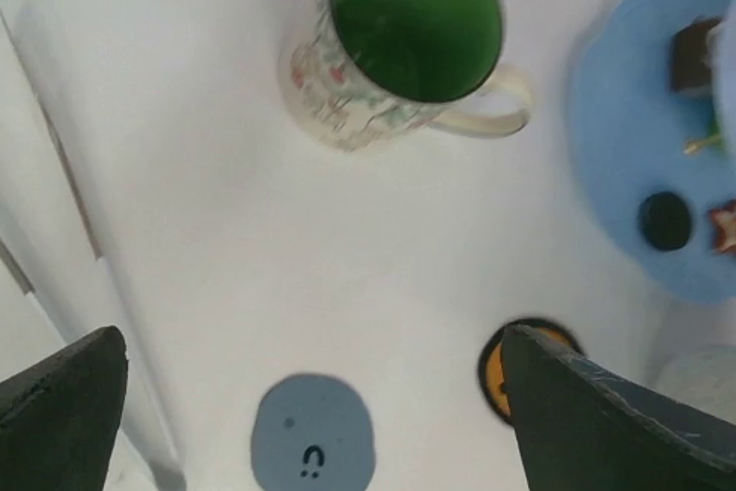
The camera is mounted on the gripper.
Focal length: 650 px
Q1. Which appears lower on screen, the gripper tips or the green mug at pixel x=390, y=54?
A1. The gripper tips.

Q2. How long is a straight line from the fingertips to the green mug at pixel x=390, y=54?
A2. 13.2 inches.

